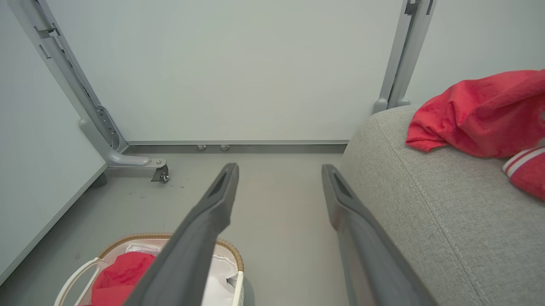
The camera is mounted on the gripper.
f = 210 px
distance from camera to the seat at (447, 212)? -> I'd say 21.7 cm.
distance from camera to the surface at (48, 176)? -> I'd say 52.5 cm.
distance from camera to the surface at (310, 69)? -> I'd say 60.7 cm.
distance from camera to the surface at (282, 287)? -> I'd say 46.2 cm.
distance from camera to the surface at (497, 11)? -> I'd say 47.4 cm.
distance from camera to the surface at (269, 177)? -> I'd say 72.5 cm.
